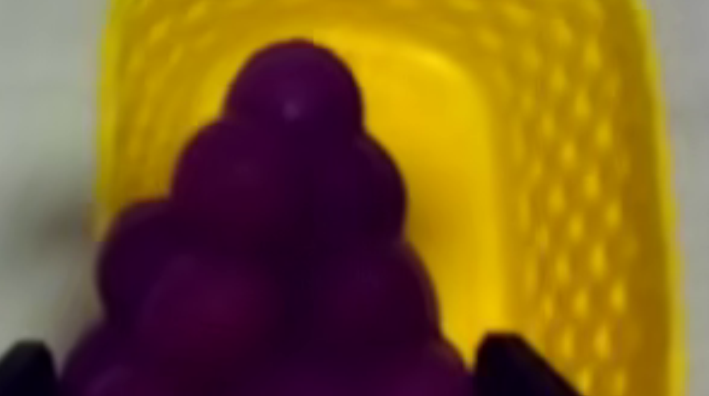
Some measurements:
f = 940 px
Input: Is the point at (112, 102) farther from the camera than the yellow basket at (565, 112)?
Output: no
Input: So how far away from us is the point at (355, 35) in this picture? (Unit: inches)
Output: It's about 15.2 inches away.
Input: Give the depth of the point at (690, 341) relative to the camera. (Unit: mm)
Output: 388 millimetres.
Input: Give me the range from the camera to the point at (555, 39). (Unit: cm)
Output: I'd estimate 34.7 centimetres.
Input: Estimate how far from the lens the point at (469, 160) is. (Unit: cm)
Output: Maybe 38.8 centimetres.
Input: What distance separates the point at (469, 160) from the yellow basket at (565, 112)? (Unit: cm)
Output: Approximately 5.2 centimetres.
